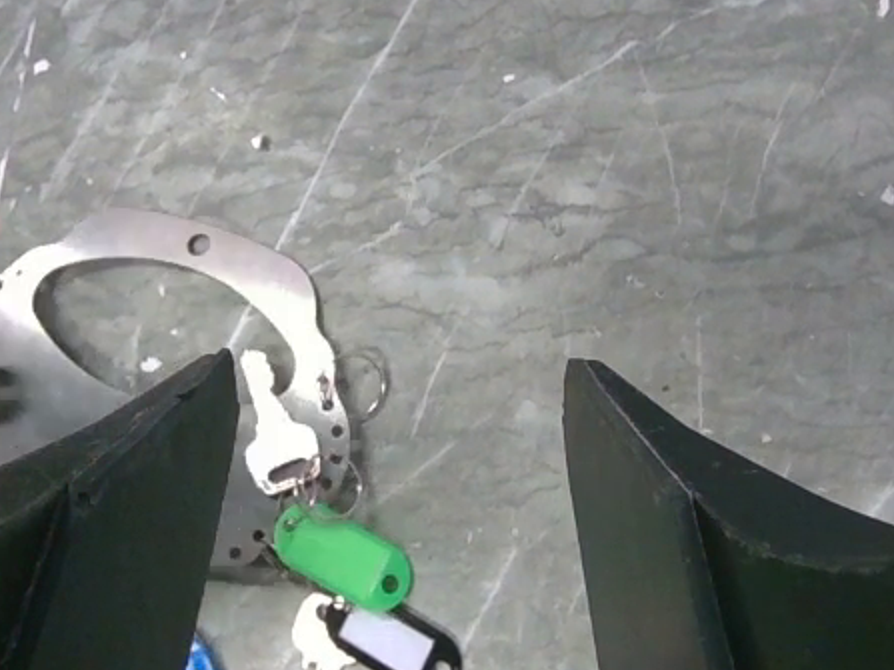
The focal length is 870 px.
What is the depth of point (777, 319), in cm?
28.0
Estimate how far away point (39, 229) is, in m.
0.35
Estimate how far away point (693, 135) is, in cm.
29.8
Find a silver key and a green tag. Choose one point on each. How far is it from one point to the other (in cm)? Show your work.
Silver key: pixel (327, 661), depth ≈ 29.1 cm
Green tag: pixel (333, 551), depth ≈ 28.1 cm
Offset across the image ≈ 4.1 cm
Depth offset = 29.1 - 28.1 = 1.0 cm
Straight-line distance = sqrt(offset across the image^2 + depth offset^2) = sqrt(4.1^2 + 1.0^2) = 4.2 cm
